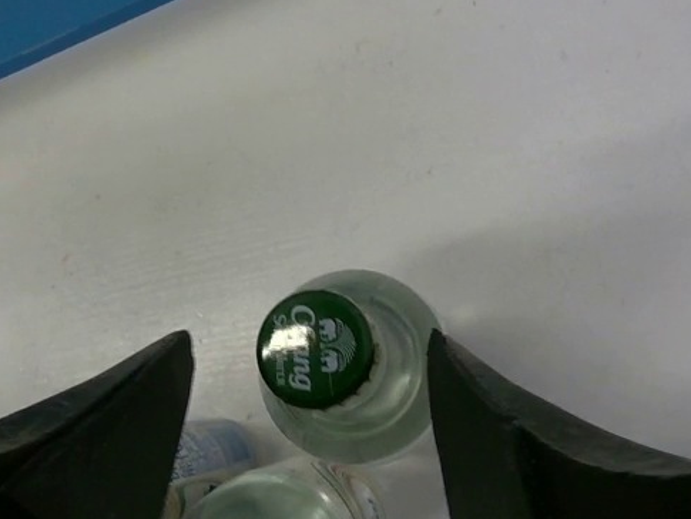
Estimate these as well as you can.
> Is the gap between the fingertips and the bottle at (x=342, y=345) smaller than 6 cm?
Yes.
